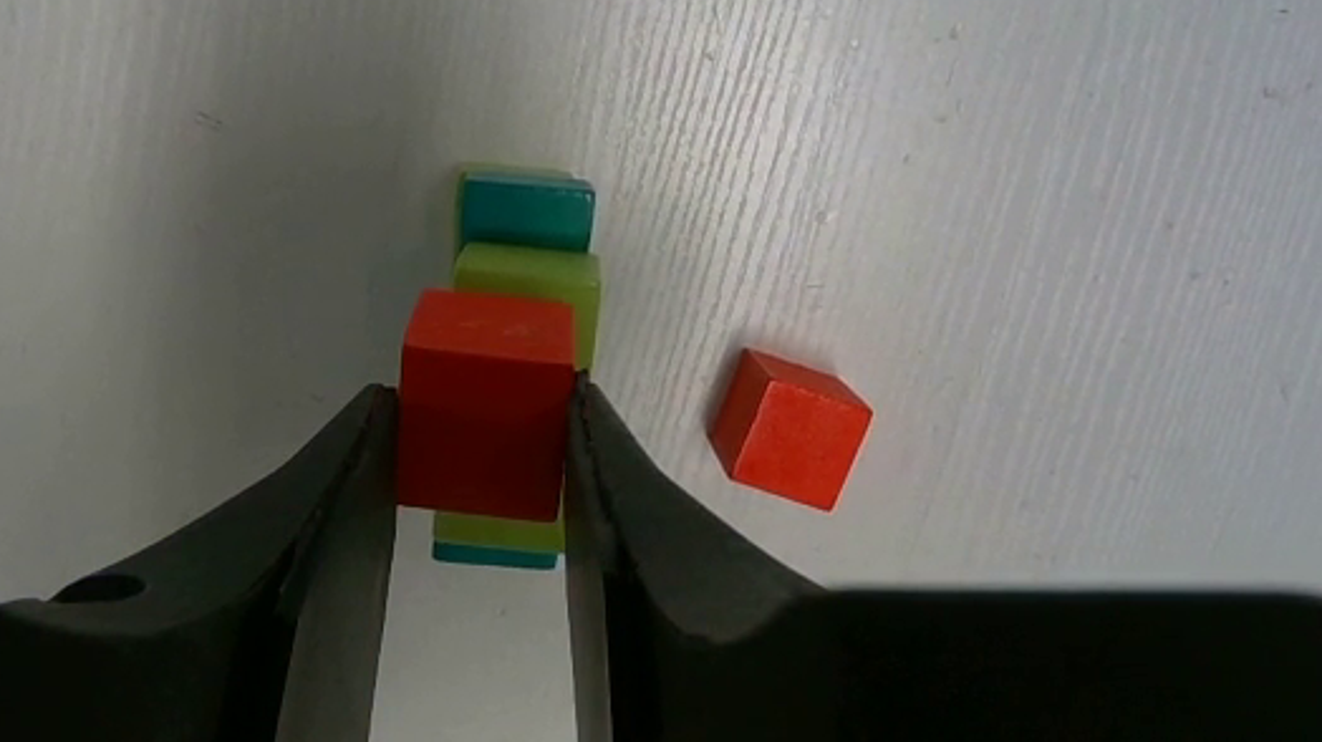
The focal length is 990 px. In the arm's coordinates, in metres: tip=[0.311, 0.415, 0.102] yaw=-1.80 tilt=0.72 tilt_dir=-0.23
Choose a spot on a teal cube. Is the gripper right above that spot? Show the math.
Teal cube: at (505, 208)
Spot straight below the gripper: (483, 407)
Gap right in the picture ≈ 0.003 m
Gap up in the picture ≈ 0.026 m
Picture right, in the arm's axes = (cos(yaw), sin(yaw)) = (cos(-1.80), sin(-1.80)) = (-0.227, -0.974)
Picture up, in the arm's axes = (-sin(yaw), cos(yaw)) = (0.974, -0.227)
Move = gap right × picture right + gap up × picture up = 0.003 × (-0.227, -0.974) + 0.026 × (0.974, -0.227) = (0.025, -0.009) m
New position = tip + move = (0.311, 0.415) + (0.025, -0.009) = (0.336, 0.406) m
Length of the move = √(0.025² + (-0.009)²) = 0.027 m
Lined up (within 0.02 m)? 0.027 ≥ 0.02, so no
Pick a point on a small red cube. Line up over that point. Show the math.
Small red cube: at (488, 359)
Spot straight below the gripper: (483, 407)
Gap right in the picture ≈ 0.001 m
Gap up in the picture ≈ 0.009 m
Picture right, in the arm's axes = (cos(yaw), sin(yaw)) = (cos(-1.80), sin(-1.80)) = (-0.227, -0.974)
Picture up, in the arm's axes = (-sin(yaw), cos(yaw)) = (0.974, -0.227)
Move = gap right × picture right + gap up × picture up = 0.001 × (-0.227, -0.974) + 0.009 × (0.974, -0.227) = (0.009, -0.003) m
New position = tip + move = (0.311, 0.415) + (0.009, -0.003) = (0.320, 0.412) m
Length of the move = √(0.009² + (-0.003)²) = 0.009 m
Lined up to begin with (within 0.02 m)? 0.009 < 0.02, so yes
